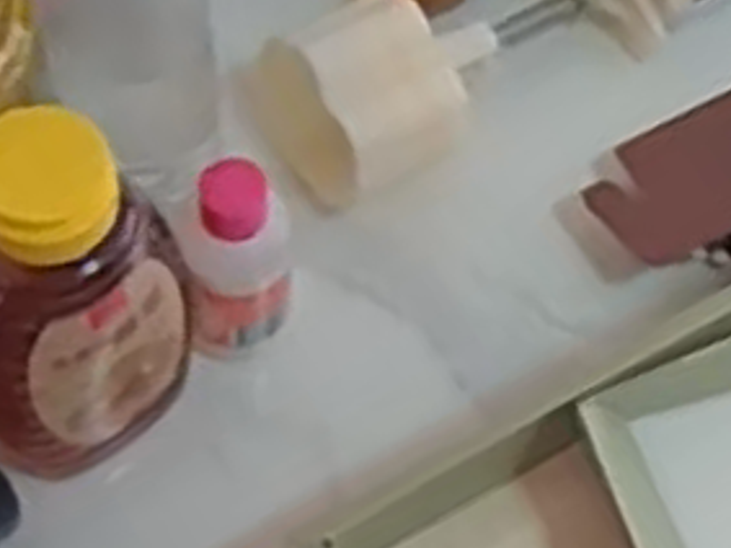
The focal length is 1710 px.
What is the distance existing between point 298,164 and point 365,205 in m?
0.032

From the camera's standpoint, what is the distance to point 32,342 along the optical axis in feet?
1.635

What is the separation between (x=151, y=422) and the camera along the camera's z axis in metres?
0.592

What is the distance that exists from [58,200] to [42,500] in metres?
0.147

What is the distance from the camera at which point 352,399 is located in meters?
0.609

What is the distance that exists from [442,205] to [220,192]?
12.8cm

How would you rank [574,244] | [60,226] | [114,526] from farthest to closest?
[574,244]
[114,526]
[60,226]

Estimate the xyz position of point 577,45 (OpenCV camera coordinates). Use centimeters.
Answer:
(8.1, -8.8, 67.3)

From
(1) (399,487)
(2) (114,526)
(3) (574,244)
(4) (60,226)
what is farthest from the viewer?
(3) (574,244)

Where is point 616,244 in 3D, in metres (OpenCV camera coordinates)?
(0.091, -0.011, 0.628)

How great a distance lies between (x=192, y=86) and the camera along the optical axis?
60.0 centimetres

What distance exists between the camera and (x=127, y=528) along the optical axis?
0.572 meters

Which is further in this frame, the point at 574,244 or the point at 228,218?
the point at 574,244

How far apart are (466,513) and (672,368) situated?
0.079m

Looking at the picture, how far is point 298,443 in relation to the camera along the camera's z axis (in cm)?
59.8

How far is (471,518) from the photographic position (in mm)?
542

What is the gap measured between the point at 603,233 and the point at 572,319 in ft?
0.113

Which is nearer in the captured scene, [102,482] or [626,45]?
[102,482]

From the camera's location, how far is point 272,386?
60.9 centimetres

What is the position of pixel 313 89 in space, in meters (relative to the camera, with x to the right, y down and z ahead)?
(-0.018, -0.065, 0.610)

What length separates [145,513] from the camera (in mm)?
575

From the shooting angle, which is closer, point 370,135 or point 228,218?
point 228,218

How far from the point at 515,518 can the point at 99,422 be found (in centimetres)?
13.8
